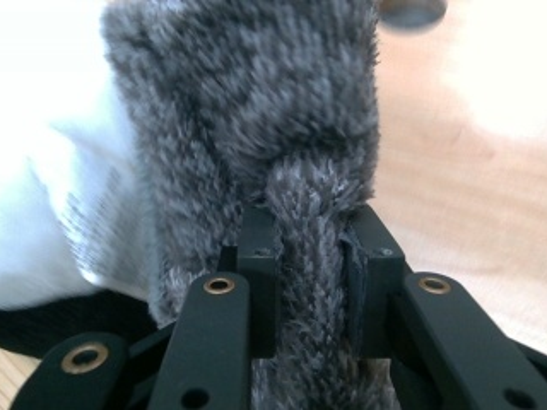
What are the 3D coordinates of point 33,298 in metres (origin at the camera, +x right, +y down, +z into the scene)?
(-0.077, 0.030, 0.118)

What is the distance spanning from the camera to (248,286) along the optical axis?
0.072 m

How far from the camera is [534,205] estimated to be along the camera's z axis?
183 millimetres

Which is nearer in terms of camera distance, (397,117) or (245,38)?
(245,38)

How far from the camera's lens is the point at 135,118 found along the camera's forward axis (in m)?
0.090

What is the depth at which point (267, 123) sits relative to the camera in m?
0.085

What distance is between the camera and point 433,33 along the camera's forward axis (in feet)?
0.803

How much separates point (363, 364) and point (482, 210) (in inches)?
5.32

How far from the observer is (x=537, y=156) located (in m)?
0.194

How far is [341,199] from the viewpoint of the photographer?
0.088 meters

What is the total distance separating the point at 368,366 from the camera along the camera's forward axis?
87 millimetres

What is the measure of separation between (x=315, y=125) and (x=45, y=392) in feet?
0.226

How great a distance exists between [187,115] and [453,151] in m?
0.166

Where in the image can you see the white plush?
(7, 171)

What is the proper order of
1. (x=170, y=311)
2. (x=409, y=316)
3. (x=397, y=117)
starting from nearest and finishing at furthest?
(x=409, y=316) < (x=170, y=311) < (x=397, y=117)

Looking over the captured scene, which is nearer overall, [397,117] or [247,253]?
[247,253]

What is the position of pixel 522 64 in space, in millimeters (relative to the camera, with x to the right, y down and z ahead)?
(150, -85, 221)

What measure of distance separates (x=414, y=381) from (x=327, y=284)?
0.085ft
